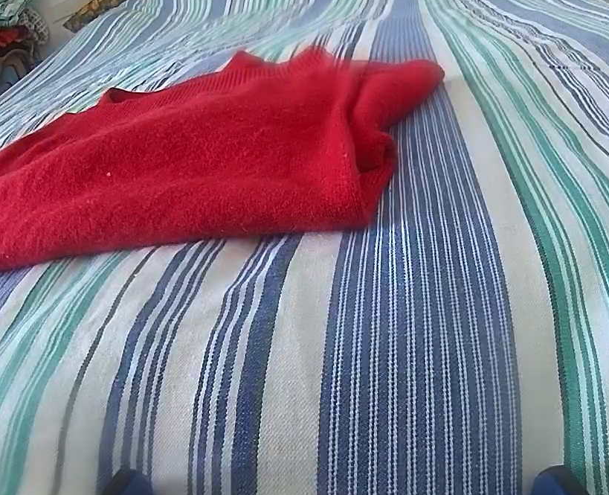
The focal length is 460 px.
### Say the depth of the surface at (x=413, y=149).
20.0 cm

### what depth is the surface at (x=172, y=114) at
23.0 cm

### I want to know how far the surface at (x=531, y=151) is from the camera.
18.8 cm

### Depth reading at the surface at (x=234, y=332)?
12.7 cm

